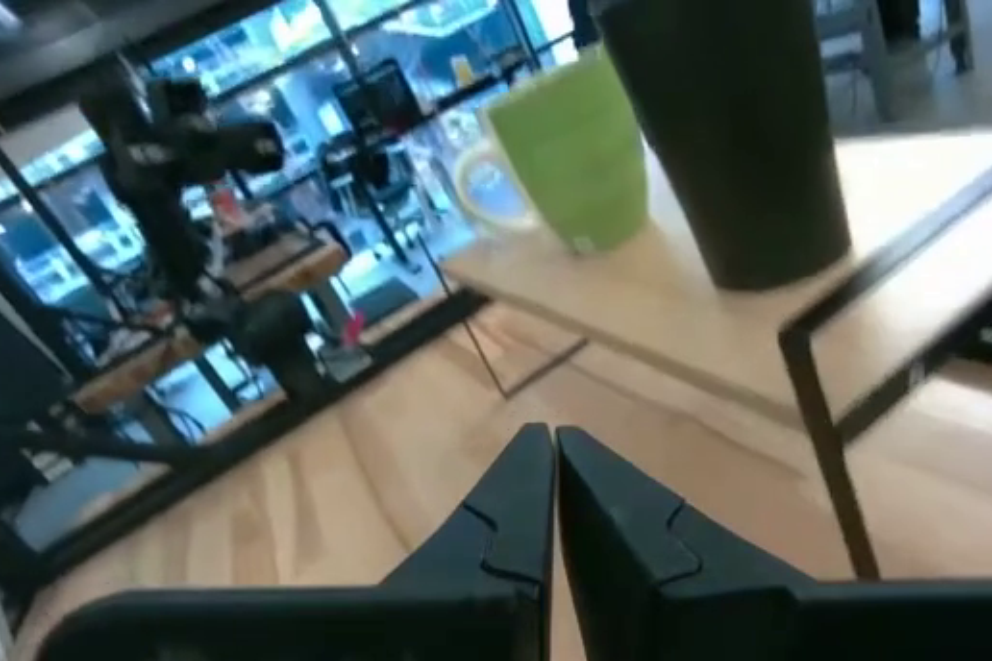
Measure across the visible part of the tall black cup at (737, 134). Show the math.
Actual span: about 6.3 cm
Edge pixels: (654, 148), (826, 121)
Apparent span = sqrt((826 - 654)^2 + (148 - 121)^2) = 174 px
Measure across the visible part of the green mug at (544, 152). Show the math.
Actual span: about 10.4 cm
Edge pixels: (513, 89), (594, 251)
Apparent span = sqrt((594 - 513)^2 + (251 - 89)^2) = 181 px
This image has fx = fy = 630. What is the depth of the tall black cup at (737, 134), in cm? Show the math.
Depth = focal length * actual span / apparent span = 630 * 6.3 / 174 = 22.8 cm
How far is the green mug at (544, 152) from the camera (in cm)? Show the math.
Depth = focal length * actual span / apparent span = 630 * 10.4 / 181 = 36.2 cm
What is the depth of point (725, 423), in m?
0.428
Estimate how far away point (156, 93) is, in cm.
62.0
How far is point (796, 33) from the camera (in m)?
0.209
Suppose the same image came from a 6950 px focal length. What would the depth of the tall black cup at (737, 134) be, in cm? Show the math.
Depth = focal length * actual span / apparent span = 6950 * 6.3 / 174 = 251.6 cm
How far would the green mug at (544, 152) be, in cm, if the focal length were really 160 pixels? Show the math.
Depth = focal length * actual span / apparent span = 160 * 10.4 / 181 = 9.2 cm
